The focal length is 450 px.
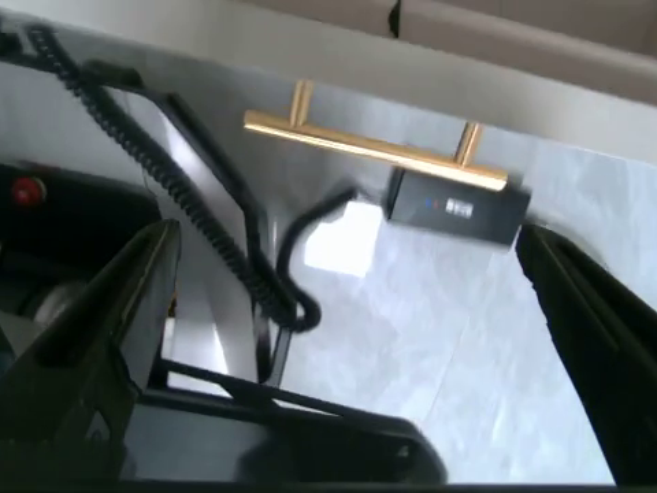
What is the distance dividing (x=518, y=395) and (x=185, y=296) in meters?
0.710

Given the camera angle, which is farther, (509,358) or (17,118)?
(509,358)

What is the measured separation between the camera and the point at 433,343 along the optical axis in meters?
0.826

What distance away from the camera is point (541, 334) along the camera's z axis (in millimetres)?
820

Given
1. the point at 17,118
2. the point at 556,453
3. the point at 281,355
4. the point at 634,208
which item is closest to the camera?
the point at 17,118

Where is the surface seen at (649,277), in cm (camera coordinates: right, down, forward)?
(57.1, 5.5, 80.2)

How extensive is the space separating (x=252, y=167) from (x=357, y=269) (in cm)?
24.0

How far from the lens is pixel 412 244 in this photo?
0.729 meters

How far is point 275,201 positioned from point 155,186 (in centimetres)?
28.1

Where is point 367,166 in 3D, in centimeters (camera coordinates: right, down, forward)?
(5.8, -12.0, 67.1)

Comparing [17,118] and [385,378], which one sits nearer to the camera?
[17,118]

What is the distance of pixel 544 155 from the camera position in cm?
69.7

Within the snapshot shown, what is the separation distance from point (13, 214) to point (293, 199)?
367mm

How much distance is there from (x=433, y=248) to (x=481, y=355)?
10.03 inches

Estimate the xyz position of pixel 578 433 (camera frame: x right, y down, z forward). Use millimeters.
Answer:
(525, 393, 947)

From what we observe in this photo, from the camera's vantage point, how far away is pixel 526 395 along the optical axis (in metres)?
0.891

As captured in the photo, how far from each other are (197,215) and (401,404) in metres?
0.644

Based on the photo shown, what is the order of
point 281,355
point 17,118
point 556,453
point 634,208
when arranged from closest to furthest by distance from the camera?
point 17,118 → point 281,355 → point 634,208 → point 556,453

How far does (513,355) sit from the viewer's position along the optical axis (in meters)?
0.842

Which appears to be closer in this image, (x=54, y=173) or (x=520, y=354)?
(x=54, y=173)

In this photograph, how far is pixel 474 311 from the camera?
792mm

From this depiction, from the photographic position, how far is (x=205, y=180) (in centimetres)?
43.4

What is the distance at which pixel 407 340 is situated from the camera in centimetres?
82.2
